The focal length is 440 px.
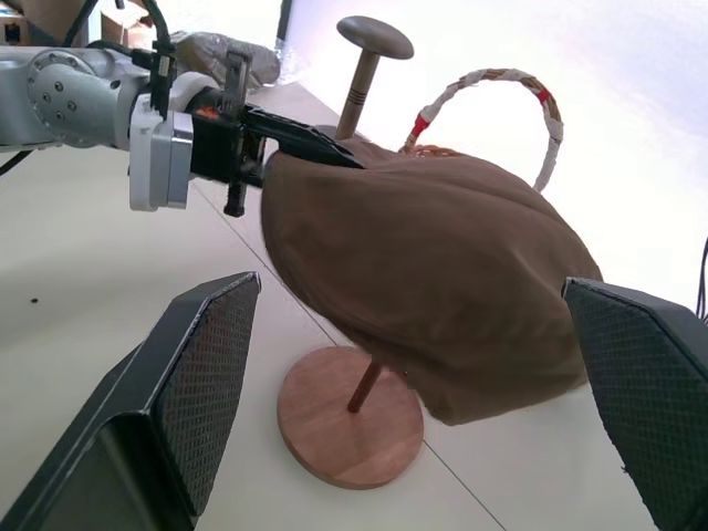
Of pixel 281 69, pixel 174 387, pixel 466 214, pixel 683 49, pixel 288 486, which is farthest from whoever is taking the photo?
pixel 281 69

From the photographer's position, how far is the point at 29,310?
1.288ft

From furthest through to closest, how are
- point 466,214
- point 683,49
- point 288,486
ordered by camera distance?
point 683,49, point 288,486, point 466,214

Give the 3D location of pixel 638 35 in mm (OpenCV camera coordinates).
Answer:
(392, -309, 579)

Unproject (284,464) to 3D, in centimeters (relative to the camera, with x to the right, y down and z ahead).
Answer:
(-5.2, 16.6, 36.1)

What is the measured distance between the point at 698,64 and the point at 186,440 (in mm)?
726

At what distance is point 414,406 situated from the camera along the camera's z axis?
1.399 feet

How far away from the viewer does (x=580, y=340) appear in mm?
98

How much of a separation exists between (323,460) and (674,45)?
2.159 ft

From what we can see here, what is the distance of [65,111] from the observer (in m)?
0.26

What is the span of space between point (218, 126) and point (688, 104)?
24.38 inches

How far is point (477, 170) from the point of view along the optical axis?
24.8cm

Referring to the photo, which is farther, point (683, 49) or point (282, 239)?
point (683, 49)

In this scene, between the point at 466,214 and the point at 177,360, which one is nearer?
the point at 177,360

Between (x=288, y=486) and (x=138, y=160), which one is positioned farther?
(x=288, y=486)

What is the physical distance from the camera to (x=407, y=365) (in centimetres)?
22.9

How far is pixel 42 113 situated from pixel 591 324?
31.3 cm

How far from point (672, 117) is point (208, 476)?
72.1 cm

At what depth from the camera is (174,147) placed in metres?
0.24

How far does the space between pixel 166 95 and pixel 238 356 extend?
20.3cm

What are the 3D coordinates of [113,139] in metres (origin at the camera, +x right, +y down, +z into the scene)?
(-0.147, -0.078, 0.270)

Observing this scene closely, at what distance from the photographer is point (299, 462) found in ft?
1.19

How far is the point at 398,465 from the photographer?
1.240 ft
